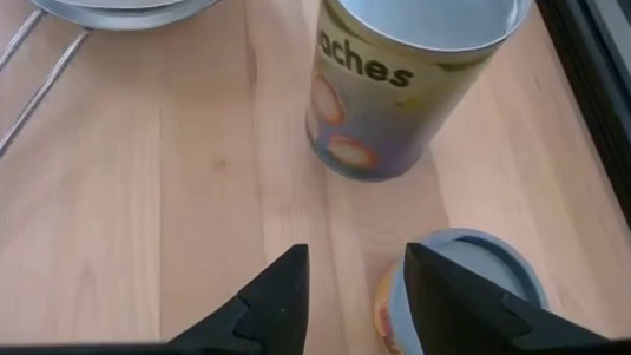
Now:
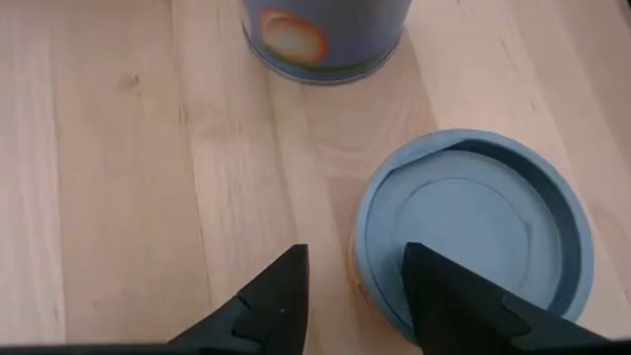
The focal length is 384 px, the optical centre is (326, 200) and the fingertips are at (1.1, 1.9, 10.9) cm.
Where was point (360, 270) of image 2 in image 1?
[386, 325]
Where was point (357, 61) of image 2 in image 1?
[392, 167]
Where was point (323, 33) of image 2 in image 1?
[371, 150]
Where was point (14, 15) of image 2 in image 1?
[137, 107]
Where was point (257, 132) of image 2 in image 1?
[314, 213]
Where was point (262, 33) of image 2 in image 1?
[328, 146]
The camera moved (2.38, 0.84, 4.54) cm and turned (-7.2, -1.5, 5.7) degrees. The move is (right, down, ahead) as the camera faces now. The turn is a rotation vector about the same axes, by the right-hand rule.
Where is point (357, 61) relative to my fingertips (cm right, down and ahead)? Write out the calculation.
Same point in image 1: (392, 167)
Lens distortion: small
With the camera's turn undone = (392, 167) rotated by (7.2, 1.5, -5.7) degrees = (398, 110)
Shift in y = 110 - 61 = 49 px
Pixels from centre = 110 - 200 = -90 px
Depth = (focal length * move down - pixels from centre * move ahead) / shift = (384 * 0.84 - (-90) * 4.54) / 49 = (322.56 - (-408.6)) / 49 = 731.16 / 49 = 14.9 cm
Right of the camera = (x - centre x) * depth / focal length = (357 - 326) * 14.9 / 384 = 1.2 cm
Down from the camera = (y - centre y) * depth / focal length = (61 - 200) * 14.9 / 384 = -5.4 cm
Offset = (right, down, depth) - fingertips = (1.2, -5.4, 14.9) - (1.1, 1.9, 10.9) = (0.1, -7.3, 4.0) cm
Would the fingertips close on that exact spot? no
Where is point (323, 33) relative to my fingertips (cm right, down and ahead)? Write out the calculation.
Same point in image 1: (371, 150)
Lens distortion: small
With the camera's turn undone = (371, 150) rotated by (7.2, 1.5, -5.7) degrees = (375, 95)
Shift in y = 95 - 33 = 62 px
Pixels from centre = 95 - 200 = -105 px
Depth = (focal length * move down - pixels from centre * move ahead) / shift = (384 * 0.84 - (-105) * 4.54) / 62 = (322.56 - (-476.7)) / 62 = 799.26 / 62 = 12.9 cm
Right of the camera = (x - centre x) * depth / focal length = (323 - 326) * 12.9 / 384 = -0.1 cm
Down from the camera = (y - centre y) * depth / focal length = (33 - 200) * 12.9 / 384 = -5.6 cm
Offset = (right, down, depth) - fingertips = (-0.1, -5.6, 12.9) - (1.1, 1.9, 10.9) = (-1.2, -7.5, 2.0) cm
Would the fingertips close on that exact spot? no
